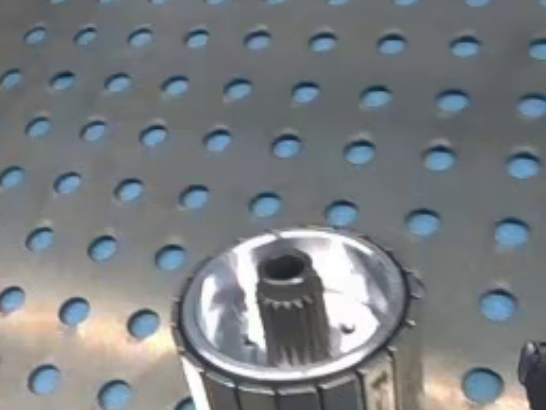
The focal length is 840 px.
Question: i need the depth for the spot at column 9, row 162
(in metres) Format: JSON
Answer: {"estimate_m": 0.200}

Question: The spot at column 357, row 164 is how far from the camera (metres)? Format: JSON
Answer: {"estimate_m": 0.184}

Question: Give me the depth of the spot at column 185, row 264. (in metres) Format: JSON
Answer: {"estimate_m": 0.174}

